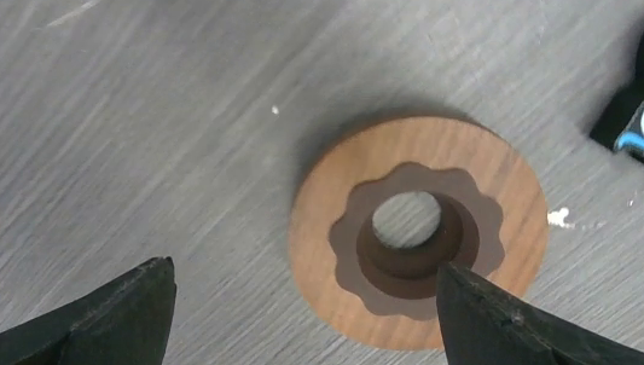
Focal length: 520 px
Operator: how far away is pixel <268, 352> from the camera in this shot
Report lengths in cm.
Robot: ~25.1 centimetres
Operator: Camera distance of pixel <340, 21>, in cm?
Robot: ~19.7 centimetres
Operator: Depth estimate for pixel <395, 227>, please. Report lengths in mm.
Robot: ~227 millimetres
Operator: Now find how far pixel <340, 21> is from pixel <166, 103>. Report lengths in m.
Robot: ~0.075 metres
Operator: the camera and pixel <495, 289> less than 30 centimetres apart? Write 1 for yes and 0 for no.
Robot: 1
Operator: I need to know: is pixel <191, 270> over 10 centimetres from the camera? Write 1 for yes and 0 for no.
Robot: 1
